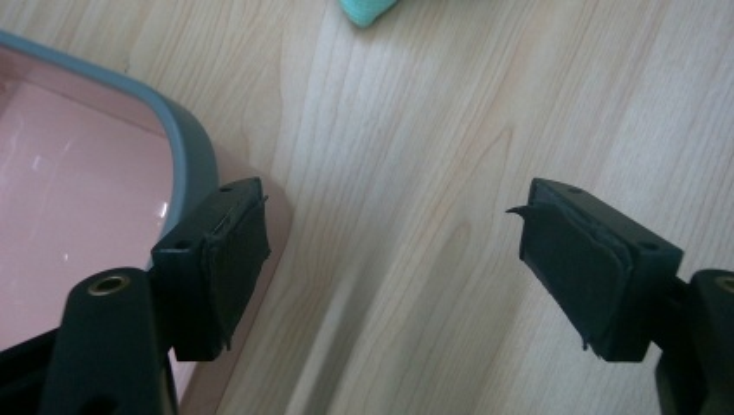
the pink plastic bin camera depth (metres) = 0.233
